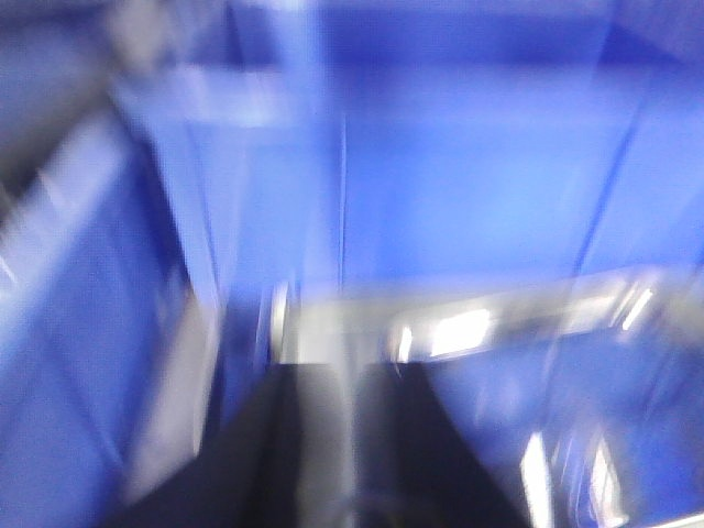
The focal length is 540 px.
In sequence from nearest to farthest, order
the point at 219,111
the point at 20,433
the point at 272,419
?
the point at 272,419
the point at 20,433
the point at 219,111

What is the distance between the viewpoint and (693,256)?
40.7 cm

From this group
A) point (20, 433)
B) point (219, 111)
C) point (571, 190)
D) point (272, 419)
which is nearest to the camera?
point (272, 419)

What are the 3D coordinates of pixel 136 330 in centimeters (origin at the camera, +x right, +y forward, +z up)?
(-12.7, 34.4, -5.7)

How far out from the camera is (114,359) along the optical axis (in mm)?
301

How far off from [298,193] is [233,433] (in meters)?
0.26

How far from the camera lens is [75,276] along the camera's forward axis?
0.850 ft

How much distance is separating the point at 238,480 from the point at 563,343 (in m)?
0.35

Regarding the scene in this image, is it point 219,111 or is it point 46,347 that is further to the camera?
point 219,111

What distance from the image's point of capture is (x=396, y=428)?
0.09m

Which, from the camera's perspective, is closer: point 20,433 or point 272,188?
point 20,433

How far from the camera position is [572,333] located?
0.39 m

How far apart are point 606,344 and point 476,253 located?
11.2 cm

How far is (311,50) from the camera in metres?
0.66

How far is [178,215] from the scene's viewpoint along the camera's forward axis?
0.33 meters

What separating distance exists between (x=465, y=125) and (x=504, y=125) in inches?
0.98

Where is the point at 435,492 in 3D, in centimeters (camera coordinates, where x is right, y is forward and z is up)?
(1.2, 7.0, -3.2)

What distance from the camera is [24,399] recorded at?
0.710 ft

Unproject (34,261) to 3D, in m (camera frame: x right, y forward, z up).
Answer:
(-0.138, 0.250, -0.010)

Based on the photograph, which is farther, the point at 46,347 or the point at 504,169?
the point at 504,169

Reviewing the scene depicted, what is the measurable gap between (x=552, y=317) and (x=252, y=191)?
22.8 cm

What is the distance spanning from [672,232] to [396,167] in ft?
0.73

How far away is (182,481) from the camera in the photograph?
0.238 ft
